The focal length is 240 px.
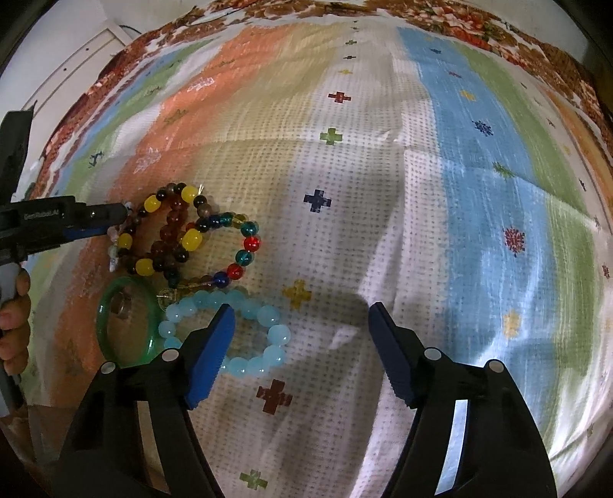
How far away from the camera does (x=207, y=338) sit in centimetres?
8.3

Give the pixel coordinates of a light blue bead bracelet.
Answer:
(252,333)

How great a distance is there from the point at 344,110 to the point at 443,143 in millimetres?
87

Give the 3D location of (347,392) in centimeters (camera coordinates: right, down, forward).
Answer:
(2.1, 7.0, 10.0)

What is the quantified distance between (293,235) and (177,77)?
0.382 m

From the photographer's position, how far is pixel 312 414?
0.321 feet

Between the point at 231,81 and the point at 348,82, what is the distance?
0.145 m

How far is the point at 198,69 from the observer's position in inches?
10.52

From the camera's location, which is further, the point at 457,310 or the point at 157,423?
the point at 457,310

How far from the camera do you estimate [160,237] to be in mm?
148

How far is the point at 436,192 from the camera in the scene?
134 mm

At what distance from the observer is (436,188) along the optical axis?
13.6 centimetres

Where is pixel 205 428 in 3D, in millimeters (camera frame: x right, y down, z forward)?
(-59, 104, 100)

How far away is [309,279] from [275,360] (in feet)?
0.155

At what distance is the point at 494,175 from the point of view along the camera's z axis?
134mm

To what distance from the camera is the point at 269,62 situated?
23.5 cm

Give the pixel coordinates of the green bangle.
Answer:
(128, 321)

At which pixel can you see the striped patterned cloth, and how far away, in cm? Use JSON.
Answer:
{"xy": [383, 172], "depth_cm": 14.4}

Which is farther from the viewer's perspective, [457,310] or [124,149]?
[124,149]

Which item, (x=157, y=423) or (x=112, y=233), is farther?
(x=112, y=233)
